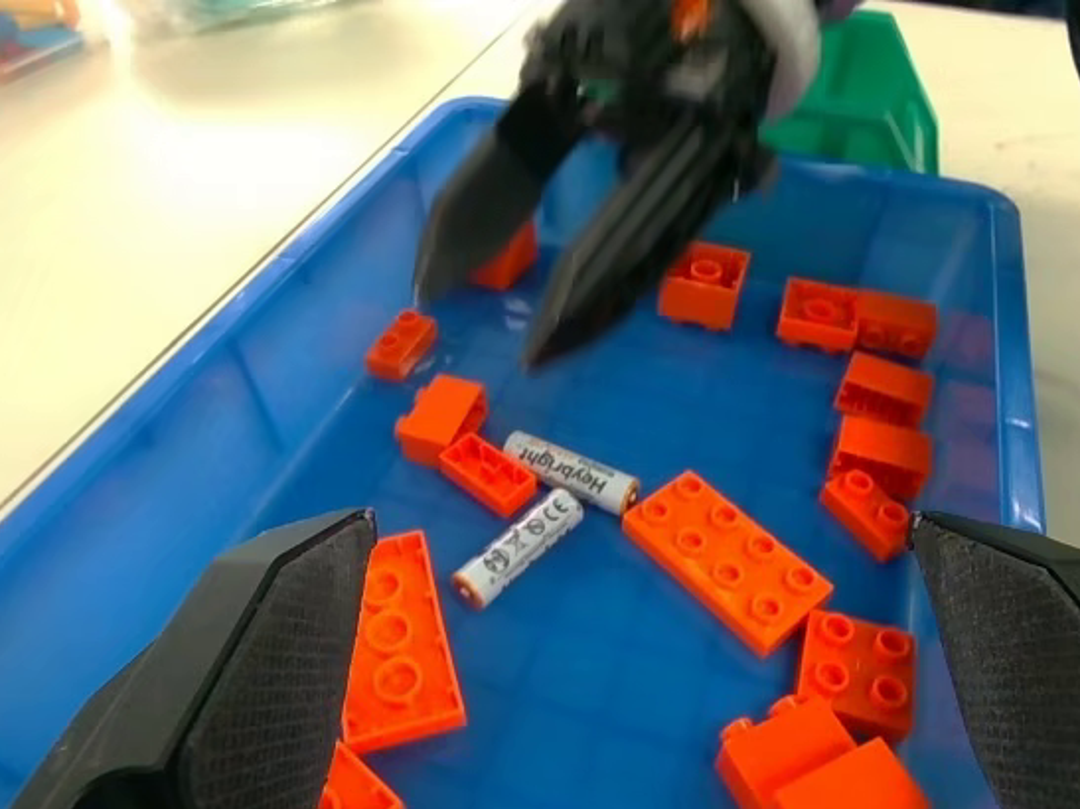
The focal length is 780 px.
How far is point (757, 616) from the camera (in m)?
0.218
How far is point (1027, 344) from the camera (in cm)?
23.5
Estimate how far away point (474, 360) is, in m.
0.301
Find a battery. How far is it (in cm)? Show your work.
Position in the image: (557, 514)
Endpoints: (464, 594), (575, 500)
Apparent span = sqrt((575 - 464)**2 + (594 - 500)**2) = 145 px
Actual span ~ 4.5 cm
Distance = focal length * actual span / apparent span = 780 * 4.5 / 145 = 24.2 cm
